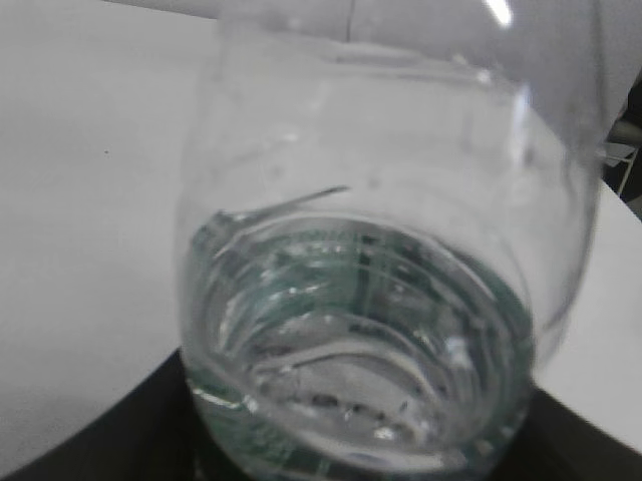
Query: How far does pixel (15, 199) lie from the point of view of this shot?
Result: Roughly 9.3 inches from the viewpoint.
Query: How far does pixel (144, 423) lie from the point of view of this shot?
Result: Roughly 3.2 inches from the viewpoint.
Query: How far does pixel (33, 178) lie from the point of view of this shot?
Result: Roughly 9.9 inches from the viewpoint.
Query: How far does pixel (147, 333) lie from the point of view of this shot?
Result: Roughly 7.1 inches from the viewpoint.
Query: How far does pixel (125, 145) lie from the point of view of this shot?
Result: Roughly 11.8 inches from the viewpoint.
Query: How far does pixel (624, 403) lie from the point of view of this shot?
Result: Roughly 7.3 inches from the viewpoint.
